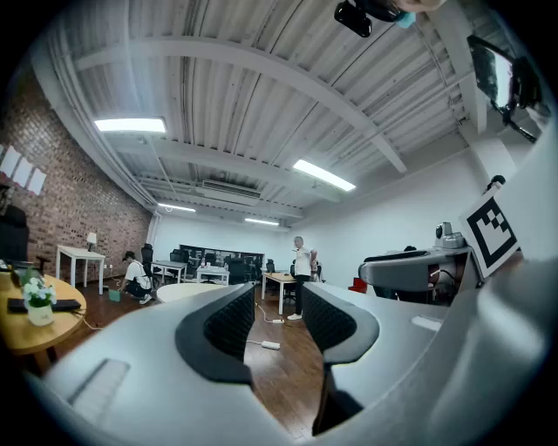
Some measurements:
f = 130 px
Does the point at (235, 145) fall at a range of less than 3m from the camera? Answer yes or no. yes
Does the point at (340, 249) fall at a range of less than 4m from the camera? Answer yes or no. yes
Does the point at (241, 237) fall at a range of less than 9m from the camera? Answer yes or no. yes
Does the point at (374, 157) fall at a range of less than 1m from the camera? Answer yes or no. no
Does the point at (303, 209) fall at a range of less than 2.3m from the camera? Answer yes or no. no
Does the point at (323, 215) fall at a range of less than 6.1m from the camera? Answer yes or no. yes
